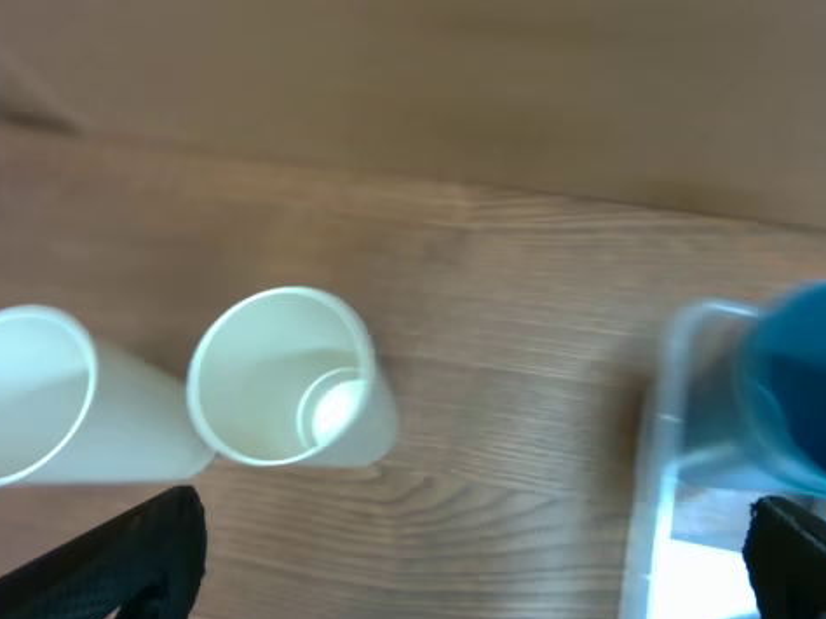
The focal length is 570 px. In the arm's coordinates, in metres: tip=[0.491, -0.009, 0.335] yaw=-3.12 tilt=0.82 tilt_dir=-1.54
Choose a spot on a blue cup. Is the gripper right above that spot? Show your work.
Blue cup: at (825, 407)
Spot straight below the gripper: (483, 526)
Error right in the picture ≈ 0.186 m
Error up in the picture ≈ 0.061 m
Picture right, in the arm's axes = (cos(yaw), sin(yaw)) = (cos(-3.12), sin(-3.12)) = (-1.000, -0.022)
Picture up, in the arm's axes = (-sin(yaw), cos(yaw)) = (0.022, -1.000)
Move = error right × picture right + error up × picture up = 0.186 × (-1.000, -0.022) + 0.061 × (0.022, -1.000) = (-0.185, -0.065) m
Target = tip + move = (0.491, -0.009) + (-0.185, -0.065) = (0.306, -0.074) m
Distance to move = √((-0.185)² + (-0.065)²) = 0.196 m
Lined up (within 0.02 m)? 0.196 ≥ 0.02, so no
